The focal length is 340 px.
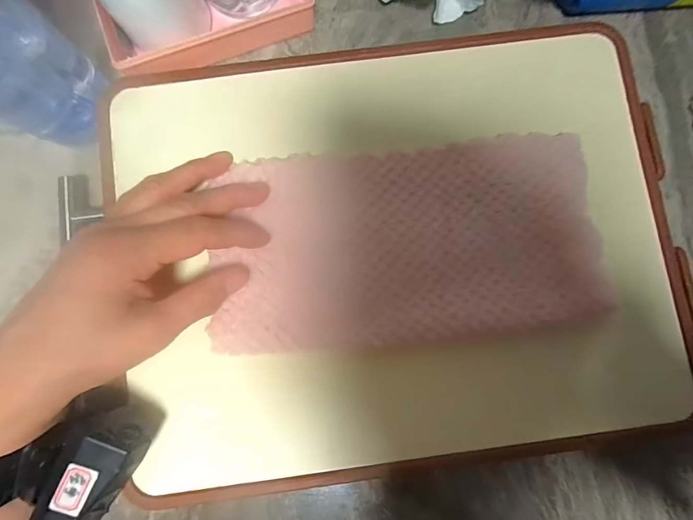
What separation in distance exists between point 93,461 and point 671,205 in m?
0.378

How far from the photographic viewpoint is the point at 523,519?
8.35 inches

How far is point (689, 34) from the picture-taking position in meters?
0.246

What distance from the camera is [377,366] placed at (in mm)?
198

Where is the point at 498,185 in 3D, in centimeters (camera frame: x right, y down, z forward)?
(9.3, -4.6, 20.9)

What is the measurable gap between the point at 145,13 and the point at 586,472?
394mm

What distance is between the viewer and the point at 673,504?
0.215 meters

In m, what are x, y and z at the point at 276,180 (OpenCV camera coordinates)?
(-0.043, -0.049, 0.210)

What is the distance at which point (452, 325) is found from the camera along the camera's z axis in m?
0.196

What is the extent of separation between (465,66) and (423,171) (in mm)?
85

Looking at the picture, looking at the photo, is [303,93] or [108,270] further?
[303,93]

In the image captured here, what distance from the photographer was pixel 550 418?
0.698 feet

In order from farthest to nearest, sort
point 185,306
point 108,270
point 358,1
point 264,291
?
1. point 358,1
2. point 264,291
3. point 185,306
4. point 108,270

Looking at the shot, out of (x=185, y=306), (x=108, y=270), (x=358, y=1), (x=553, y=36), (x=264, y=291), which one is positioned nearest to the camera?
(x=108, y=270)

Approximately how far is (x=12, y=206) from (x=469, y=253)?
306 millimetres

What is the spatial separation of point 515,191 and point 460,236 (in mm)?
44

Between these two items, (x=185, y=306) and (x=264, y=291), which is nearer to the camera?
(x=185, y=306)

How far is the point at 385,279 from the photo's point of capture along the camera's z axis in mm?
201

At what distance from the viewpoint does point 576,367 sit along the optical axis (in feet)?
0.684

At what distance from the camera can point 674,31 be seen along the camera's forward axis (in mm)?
247

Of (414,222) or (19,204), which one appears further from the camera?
(19,204)

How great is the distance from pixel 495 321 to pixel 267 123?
19.2 centimetres

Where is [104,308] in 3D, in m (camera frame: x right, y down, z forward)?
(-0.107, 0.021, 0.152)
